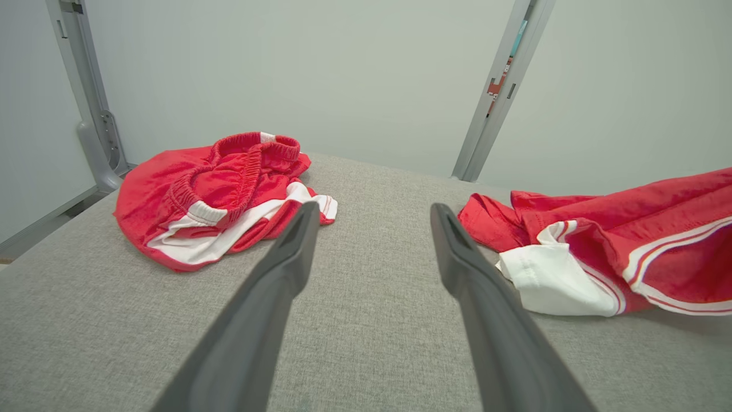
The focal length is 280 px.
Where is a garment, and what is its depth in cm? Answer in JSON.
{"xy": [237, 212], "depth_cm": 22.6}
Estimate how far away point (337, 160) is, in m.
0.44
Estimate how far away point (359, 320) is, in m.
0.20
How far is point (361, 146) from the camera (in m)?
0.74
